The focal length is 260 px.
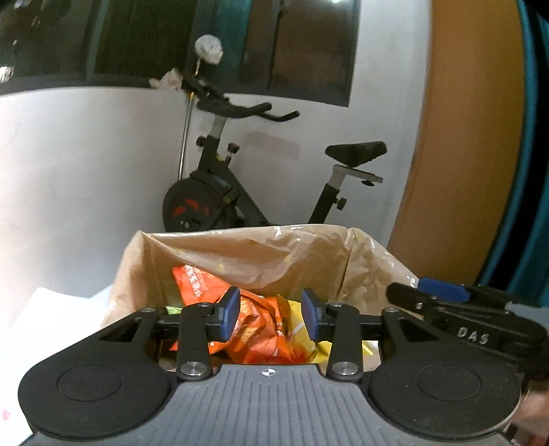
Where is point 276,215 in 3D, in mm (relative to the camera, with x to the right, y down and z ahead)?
(37, -77, 1441)

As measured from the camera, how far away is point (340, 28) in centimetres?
100.9

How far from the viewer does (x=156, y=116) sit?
1202mm

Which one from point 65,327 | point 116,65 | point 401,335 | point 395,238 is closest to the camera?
point 401,335

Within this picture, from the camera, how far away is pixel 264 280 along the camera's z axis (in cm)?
34.2

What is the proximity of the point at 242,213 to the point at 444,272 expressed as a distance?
0.898 metres

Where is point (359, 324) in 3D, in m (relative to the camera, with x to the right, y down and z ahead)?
(0.033, 0.035, 0.084)

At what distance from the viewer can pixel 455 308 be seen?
13.1cm

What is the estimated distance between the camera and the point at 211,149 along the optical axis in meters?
1.154

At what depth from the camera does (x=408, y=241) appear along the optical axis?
2.124 ft

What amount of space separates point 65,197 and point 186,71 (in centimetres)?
112.0

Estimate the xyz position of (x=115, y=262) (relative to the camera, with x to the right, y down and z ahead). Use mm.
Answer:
(-819, 176, 1179)

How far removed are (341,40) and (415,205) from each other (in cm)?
101.5

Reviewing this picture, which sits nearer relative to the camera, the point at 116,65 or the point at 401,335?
the point at 401,335

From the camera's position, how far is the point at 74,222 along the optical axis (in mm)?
890

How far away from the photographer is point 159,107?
120.0cm

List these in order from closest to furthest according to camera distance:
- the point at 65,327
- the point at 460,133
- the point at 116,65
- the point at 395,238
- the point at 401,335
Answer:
the point at 401,335 → the point at 65,327 → the point at 460,133 → the point at 395,238 → the point at 116,65

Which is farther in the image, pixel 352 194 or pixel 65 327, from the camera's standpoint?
pixel 352 194

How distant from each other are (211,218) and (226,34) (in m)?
1.280

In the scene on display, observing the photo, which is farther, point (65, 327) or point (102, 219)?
point (102, 219)

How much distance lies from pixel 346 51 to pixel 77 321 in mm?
1496

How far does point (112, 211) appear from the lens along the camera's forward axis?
3.605 ft

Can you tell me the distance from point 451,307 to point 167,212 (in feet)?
4.719
